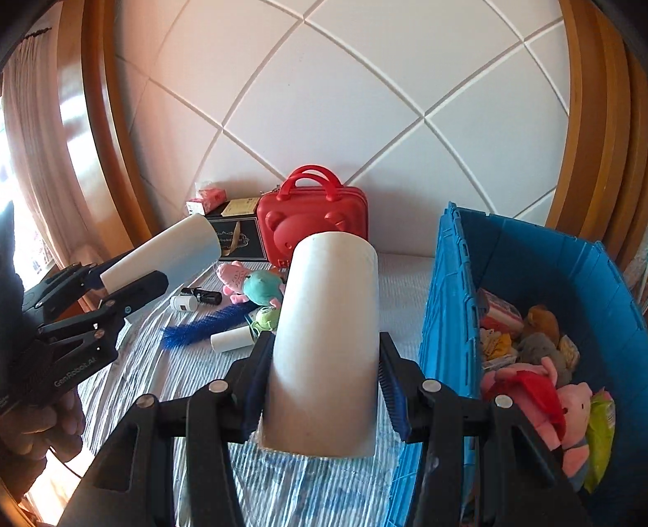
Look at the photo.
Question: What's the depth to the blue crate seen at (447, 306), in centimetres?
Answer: 26.5 centimetres

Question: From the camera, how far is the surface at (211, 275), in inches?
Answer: 31.8 inches

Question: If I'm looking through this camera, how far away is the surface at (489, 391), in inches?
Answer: 8.1 inches

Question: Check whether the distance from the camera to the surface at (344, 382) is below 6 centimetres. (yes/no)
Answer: No

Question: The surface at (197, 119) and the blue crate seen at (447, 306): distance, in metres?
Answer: 0.878 metres

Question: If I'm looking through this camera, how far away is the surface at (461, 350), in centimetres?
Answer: 20.4 centimetres

